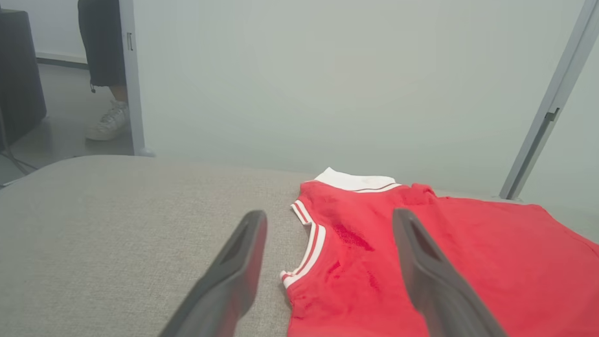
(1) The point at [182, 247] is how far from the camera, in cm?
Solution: Roughly 30.8 cm.
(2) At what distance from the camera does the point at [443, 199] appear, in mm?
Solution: Depth: 471 mm.
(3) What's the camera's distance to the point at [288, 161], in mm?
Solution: It's roughly 832 mm from the lens.
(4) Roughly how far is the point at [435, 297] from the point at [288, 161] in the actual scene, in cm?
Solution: Around 76.8 cm, point to point.
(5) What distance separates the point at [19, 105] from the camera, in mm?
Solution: Roughly 1416 mm.
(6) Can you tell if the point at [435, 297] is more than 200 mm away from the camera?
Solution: No
